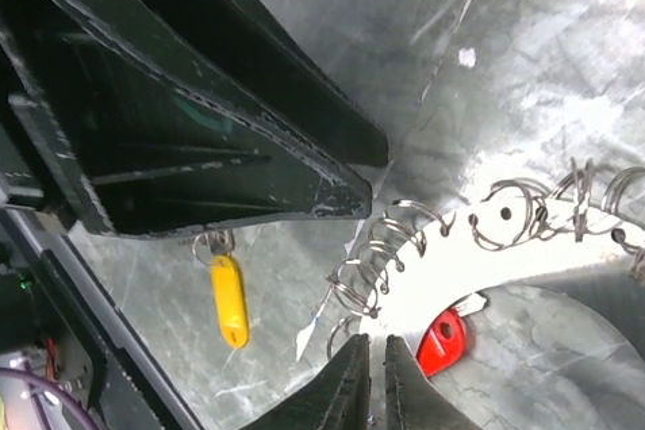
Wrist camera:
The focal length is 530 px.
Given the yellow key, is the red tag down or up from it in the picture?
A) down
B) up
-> A
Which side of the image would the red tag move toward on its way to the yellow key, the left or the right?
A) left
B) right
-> A
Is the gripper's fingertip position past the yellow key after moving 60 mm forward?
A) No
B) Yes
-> A
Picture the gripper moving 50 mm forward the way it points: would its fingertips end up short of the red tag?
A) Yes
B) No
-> B
